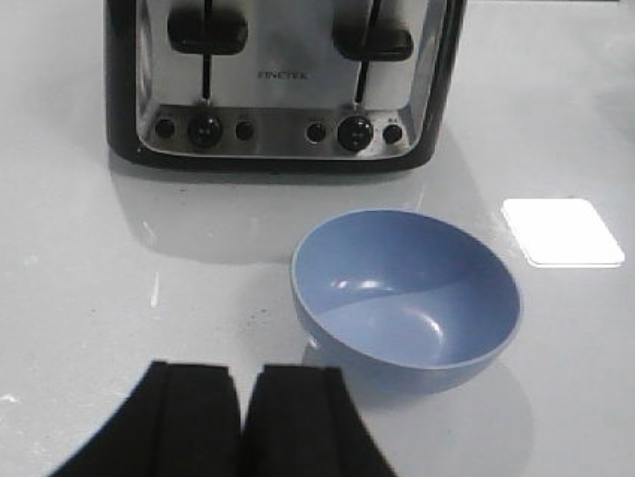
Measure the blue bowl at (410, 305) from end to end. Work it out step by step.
Real span ≈ 13.1 cm
Opposite edges: (292, 263), (512, 336)
Span in the image = √((512 - 292)² + (336 - 263)²) = 232 px
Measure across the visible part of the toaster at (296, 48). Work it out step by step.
Real span ≈ 25.4 cm
Opposite edges: (105, 48), (454, 48)
Span in the image = 454 - 105 = 349 px
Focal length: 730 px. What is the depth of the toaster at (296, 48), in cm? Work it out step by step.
Distance from the camera = focal length · real span / span in the image = 730 · 25.4 / 349 = 53.1 cm
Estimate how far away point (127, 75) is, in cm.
53.3
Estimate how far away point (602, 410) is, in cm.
44.0
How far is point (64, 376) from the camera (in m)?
0.434
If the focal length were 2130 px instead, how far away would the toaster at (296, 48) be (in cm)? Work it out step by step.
Distance from the camera = focal length · real span / span in the image = 2130 · 25.4 / 349 = 155.0 cm
